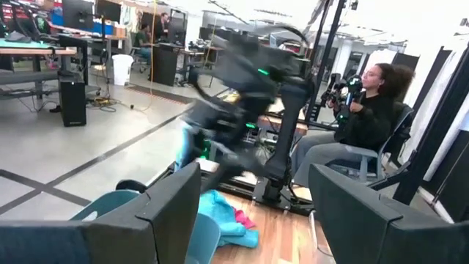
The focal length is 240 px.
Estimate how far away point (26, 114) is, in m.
3.15
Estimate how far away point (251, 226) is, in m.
0.69
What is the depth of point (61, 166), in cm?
228.7
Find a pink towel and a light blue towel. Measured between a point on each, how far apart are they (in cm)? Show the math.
Pink towel: at (242, 216), depth: about 69.0 cm
Light blue towel: at (215, 208), depth: about 64.6 cm
Gap in the image plane: about 8.2 cm
Depth gap = 69.0 - 64.6 = 4.4 cm
Straight-line distance = sqrt(gap in the image plane^2 + depth gap^2) = sqrt(8.2^2 + 4.4^2) = 9.3 cm
